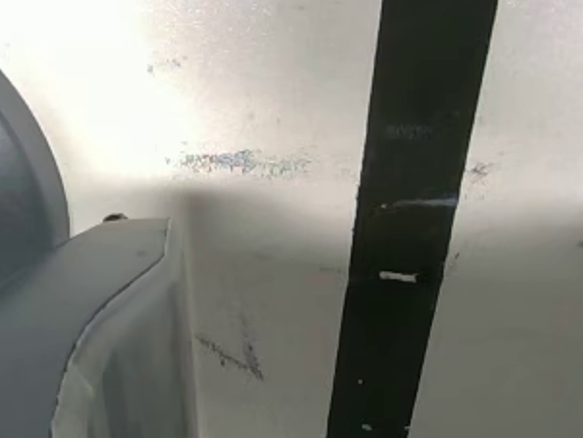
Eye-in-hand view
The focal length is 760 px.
Which is nearest the camera out of the surface at [566, 138] and the surface at [252, 394]?
Answer: The surface at [566, 138]
Guess how far the narrow black tape strip at [419, 181] is from the lens. Report lengths in m.
Answer: 0.161 m
What's the z-distance of the surface at [262, 214] from the camera? Report lengths in m.
Answer: 0.166 m
Work out how far the surface at [353, 165] is from the camera's viewpoint. Report lengths in m.
Answer: 0.160 m
distance camera the surface at [155, 62]
Report lengths in m.
Answer: 0.153 m
What depth does the camera see the surface at [521, 198] at? Report lengths in m.
Answer: 0.161 m
